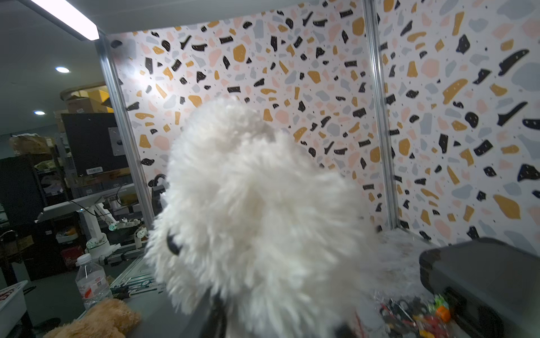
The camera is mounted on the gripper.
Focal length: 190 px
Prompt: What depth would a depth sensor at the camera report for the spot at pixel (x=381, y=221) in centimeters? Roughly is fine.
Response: The depth is 87cm.

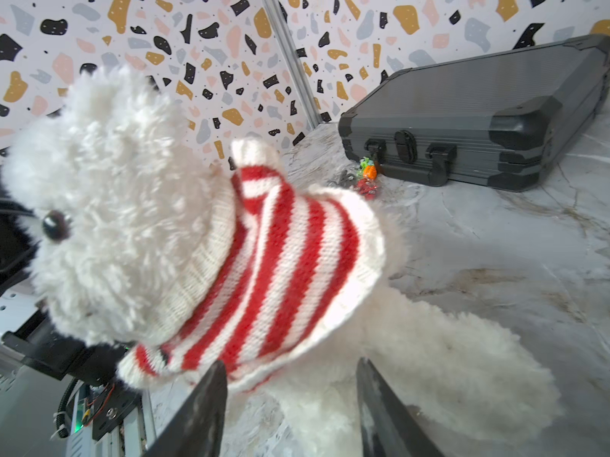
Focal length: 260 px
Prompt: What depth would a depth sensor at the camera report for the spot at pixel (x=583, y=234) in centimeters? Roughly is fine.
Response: The depth is 28cm.

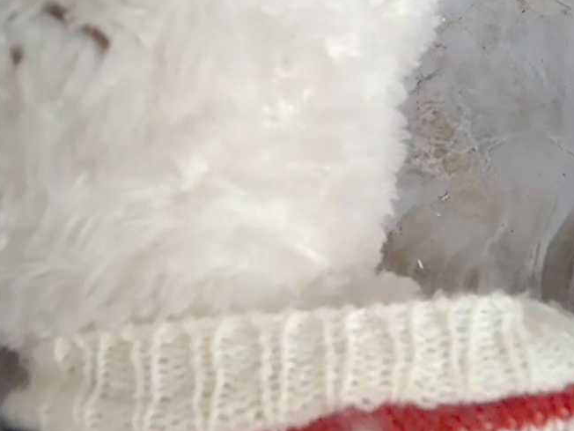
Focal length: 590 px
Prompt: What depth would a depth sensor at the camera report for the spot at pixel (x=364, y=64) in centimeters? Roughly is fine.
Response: The depth is 11cm.

